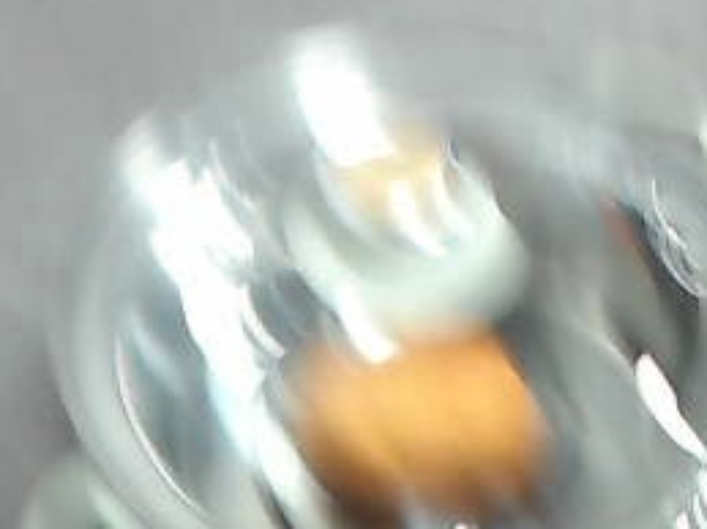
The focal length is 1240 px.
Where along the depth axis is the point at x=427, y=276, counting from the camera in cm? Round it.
Around 38 centimetres

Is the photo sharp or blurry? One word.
Blurry

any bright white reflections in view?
Yes, there are several.

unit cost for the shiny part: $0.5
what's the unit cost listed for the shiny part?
It's listed at $0.5 per unit.

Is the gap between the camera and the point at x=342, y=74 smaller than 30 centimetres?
Nope

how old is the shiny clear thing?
Can't tell its age from the photo.

